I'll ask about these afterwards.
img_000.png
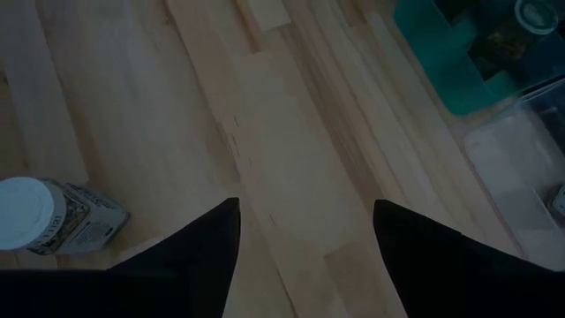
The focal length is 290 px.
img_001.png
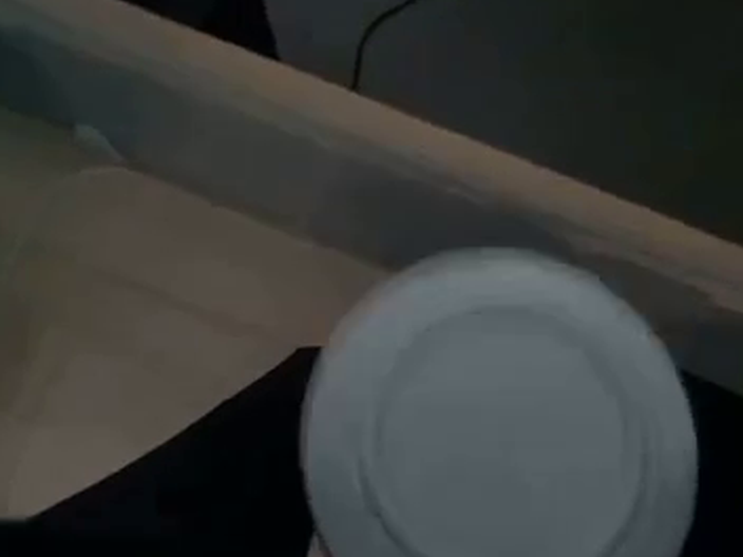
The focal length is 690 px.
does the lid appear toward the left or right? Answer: right
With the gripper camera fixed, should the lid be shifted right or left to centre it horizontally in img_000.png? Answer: right
